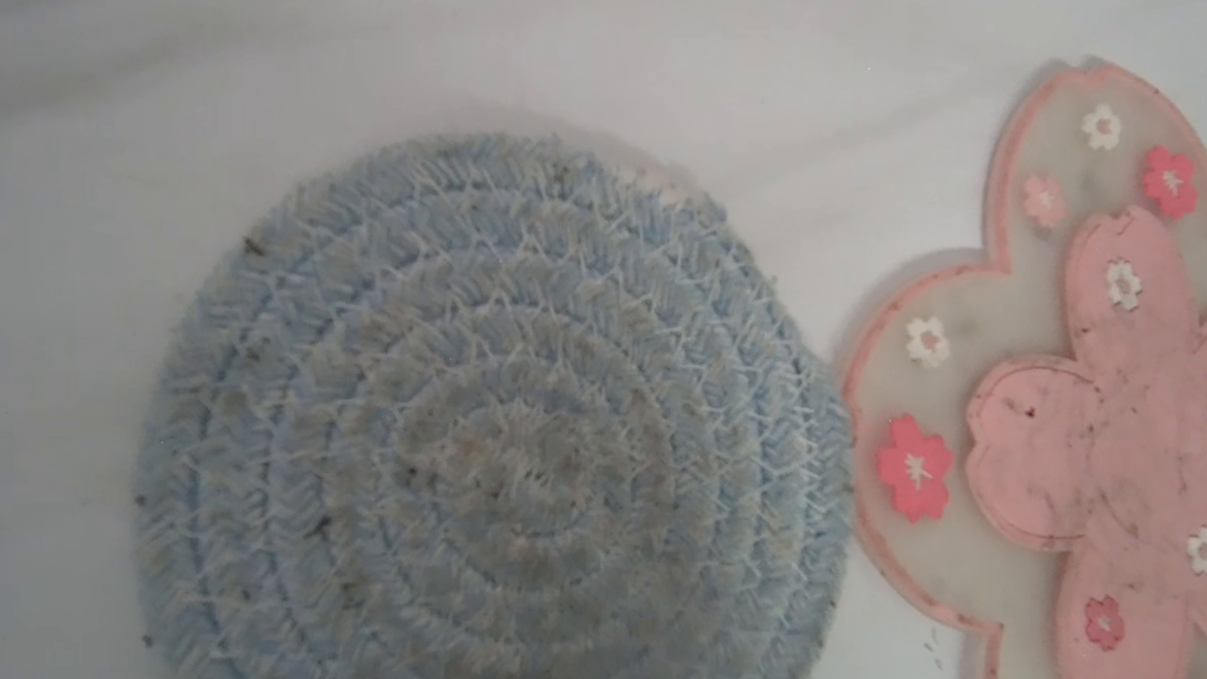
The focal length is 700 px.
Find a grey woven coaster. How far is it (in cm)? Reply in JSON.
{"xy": [493, 495], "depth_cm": 10.4}
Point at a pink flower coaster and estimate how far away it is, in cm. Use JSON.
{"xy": [1104, 478], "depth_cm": 14.3}
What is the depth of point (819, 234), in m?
0.129
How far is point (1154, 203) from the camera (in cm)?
15.3
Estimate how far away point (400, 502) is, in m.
0.101
